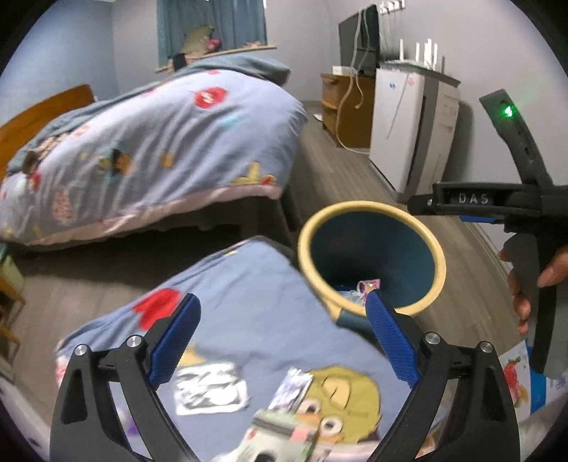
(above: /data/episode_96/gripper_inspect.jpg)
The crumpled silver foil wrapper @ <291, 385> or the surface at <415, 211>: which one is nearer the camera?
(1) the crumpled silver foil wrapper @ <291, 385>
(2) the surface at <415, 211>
(2) the surface at <415, 211>
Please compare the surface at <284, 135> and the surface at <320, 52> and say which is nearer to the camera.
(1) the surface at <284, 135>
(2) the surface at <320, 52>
(1) the surface at <284, 135>
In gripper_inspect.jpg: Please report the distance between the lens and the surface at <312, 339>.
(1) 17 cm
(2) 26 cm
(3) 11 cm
(2) 26 cm
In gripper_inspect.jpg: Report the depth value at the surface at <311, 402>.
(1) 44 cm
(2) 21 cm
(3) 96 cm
(2) 21 cm
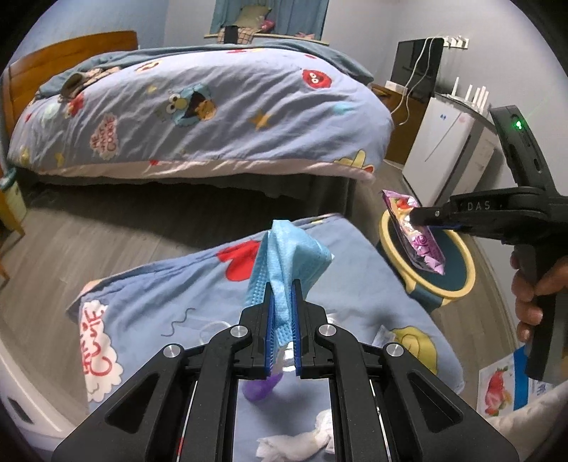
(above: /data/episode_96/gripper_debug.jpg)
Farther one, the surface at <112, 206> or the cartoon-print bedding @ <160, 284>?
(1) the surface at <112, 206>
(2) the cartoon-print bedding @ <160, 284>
(1) the surface at <112, 206>
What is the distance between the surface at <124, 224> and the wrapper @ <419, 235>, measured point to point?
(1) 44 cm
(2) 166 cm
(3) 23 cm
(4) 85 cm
(4) 85 cm
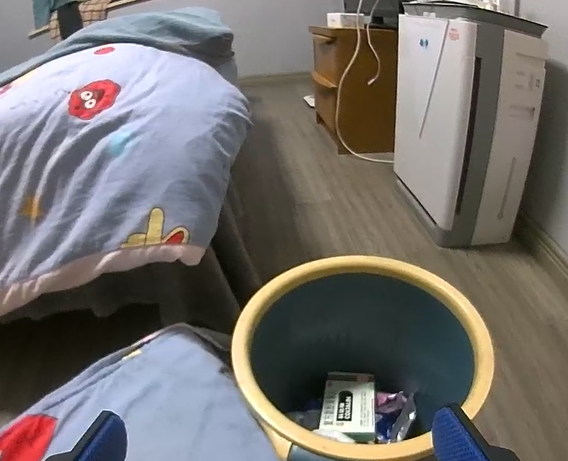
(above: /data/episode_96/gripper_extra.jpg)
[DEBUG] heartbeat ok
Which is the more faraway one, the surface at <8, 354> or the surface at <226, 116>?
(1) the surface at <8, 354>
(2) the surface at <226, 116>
(1) the surface at <8, 354>
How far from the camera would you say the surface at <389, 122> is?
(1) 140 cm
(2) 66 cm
(1) 140 cm
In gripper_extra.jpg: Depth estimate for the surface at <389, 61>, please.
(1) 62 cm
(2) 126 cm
(2) 126 cm
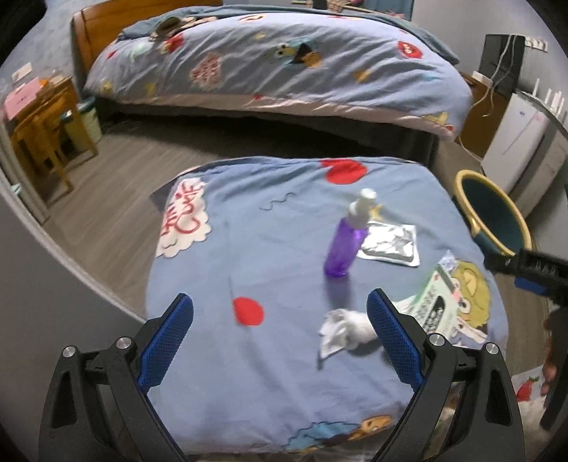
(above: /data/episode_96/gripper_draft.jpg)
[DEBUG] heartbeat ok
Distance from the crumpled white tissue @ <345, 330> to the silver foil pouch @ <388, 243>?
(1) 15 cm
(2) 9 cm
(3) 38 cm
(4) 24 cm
(1) 15 cm
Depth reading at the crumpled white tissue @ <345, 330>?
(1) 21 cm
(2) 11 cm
(1) 21 cm
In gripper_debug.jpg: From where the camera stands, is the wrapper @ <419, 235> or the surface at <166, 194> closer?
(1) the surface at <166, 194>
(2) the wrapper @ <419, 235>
(2) the wrapper @ <419, 235>
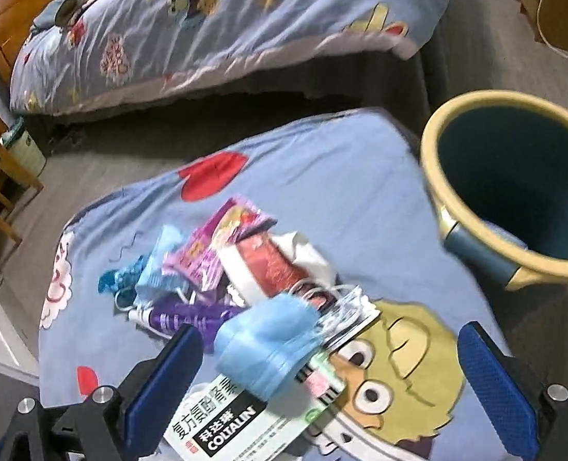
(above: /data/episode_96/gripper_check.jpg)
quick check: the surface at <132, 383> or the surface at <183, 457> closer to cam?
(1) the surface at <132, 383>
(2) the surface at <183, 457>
(1) the surface at <132, 383>
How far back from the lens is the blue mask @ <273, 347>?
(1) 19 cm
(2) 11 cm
(1) 19 cm
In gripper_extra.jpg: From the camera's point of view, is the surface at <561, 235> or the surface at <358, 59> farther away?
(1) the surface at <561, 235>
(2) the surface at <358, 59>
(2) the surface at <358, 59>
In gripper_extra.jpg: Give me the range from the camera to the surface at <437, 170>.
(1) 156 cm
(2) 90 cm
(2) 90 cm
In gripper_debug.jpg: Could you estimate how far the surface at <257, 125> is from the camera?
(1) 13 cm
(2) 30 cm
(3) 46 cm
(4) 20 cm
(3) 46 cm
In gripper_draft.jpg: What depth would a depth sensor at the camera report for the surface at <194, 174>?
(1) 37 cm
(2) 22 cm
(1) 37 cm
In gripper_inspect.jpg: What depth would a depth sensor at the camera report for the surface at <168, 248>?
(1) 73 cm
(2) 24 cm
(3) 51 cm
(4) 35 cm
(1) 73 cm
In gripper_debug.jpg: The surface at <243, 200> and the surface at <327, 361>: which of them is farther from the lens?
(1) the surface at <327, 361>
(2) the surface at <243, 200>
(2) the surface at <243, 200>
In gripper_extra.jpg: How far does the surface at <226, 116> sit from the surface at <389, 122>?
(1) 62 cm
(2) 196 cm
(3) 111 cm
(3) 111 cm
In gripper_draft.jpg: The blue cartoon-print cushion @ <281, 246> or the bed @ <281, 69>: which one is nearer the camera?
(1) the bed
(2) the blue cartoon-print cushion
(2) the blue cartoon-print cushion
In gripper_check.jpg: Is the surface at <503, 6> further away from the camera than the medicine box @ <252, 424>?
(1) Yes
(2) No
(1) Yes
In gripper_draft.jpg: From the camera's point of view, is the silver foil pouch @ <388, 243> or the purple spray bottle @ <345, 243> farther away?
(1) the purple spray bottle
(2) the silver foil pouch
(2) the silver foil pouch
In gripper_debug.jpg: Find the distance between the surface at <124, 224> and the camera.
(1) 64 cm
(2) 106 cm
(1) 64 cm
